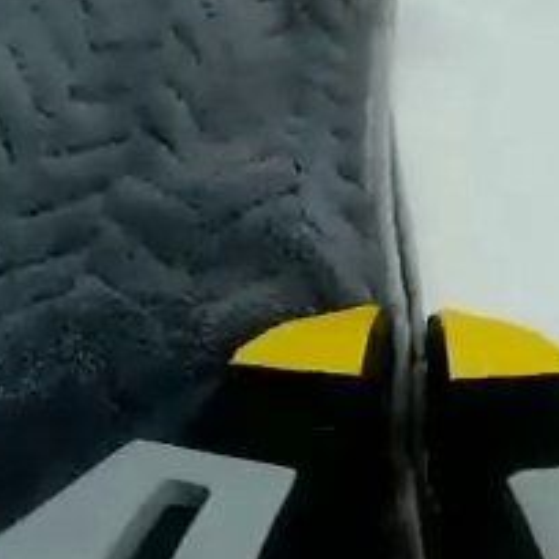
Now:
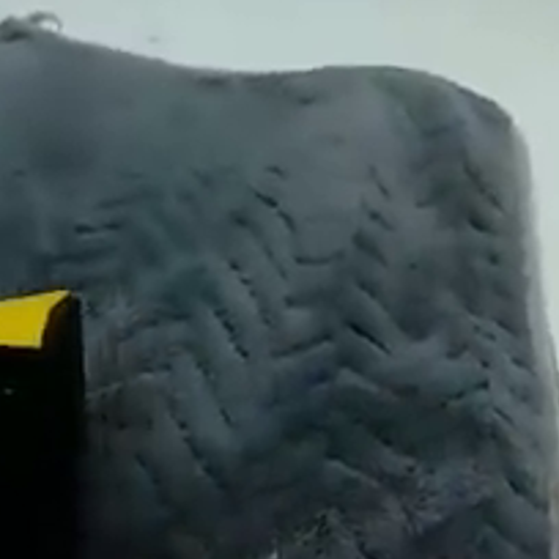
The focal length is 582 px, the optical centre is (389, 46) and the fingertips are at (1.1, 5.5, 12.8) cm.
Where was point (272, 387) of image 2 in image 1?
[38, 190]
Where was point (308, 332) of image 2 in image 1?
[93, 132]
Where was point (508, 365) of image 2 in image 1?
[330, 175]
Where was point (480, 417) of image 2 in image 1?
[284, 231]
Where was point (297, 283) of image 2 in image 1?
[89, 72]
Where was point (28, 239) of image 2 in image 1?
out of view
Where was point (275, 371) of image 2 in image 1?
[44, 171]
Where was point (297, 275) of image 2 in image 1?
[90, 63]
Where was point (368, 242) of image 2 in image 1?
[186, 32]
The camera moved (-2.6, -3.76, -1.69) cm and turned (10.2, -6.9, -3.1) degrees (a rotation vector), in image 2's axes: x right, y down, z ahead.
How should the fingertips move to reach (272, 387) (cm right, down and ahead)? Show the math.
Match in image 1: (38, 190)
Lens distortion: too large to triangulate
Estimated depth: about 13.5 cm
Right of the camera: about -3.2 cm
Down from the camera: about 9.2 cm
From the fingertips = (right, down, depth) - fingertips = (-3.2, 9.2, 13.5) - (1.1, 5.5, 12.8) = (-4.3, 3.7, 0.7) cm
If I closed now, would that point be between the fingertips? no
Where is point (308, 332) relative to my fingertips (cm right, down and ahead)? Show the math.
Match in image 1: (93, 132)
Lens distortion: too large to triangulate
Estimated depth: about 15.7 cm
Right of the camera: about -2.4 cm
Down from the camera: about 8.5 cm
From the fingertips = (right, down, depth) - fingertips = (-2.4, 8.5, 15.7) - (1.1, 5.5, 12.8) = (-3.5, 3.0, 2.9) cm
If I closed now, would that point be between the fingertips? no
